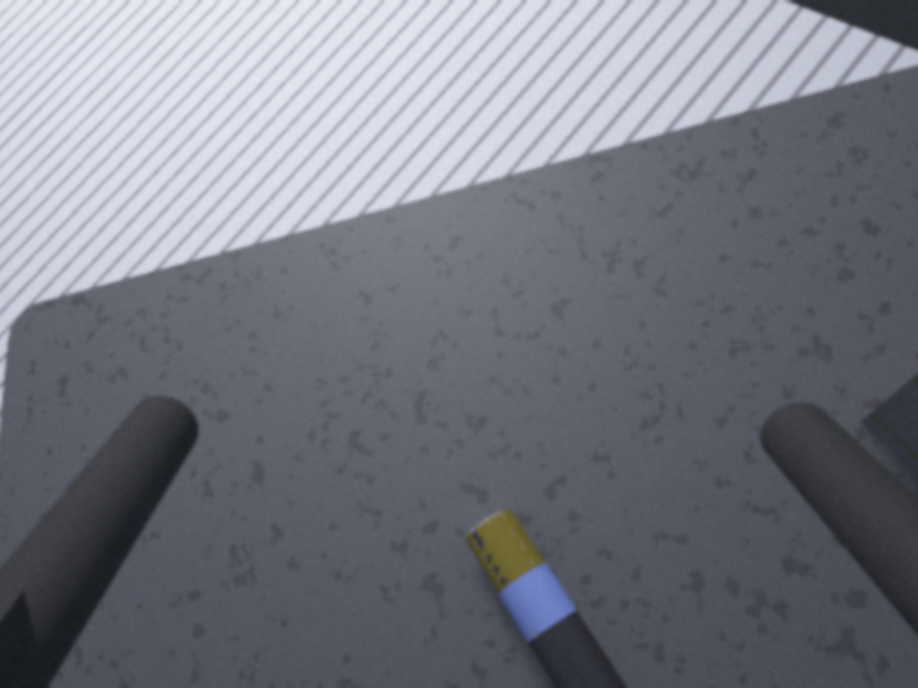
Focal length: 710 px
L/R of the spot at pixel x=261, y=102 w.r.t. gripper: left
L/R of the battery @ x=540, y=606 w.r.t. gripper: right
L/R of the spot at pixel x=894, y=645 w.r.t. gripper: right
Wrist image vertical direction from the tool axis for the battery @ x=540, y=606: down
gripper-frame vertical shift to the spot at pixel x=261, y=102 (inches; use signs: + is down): -1.7
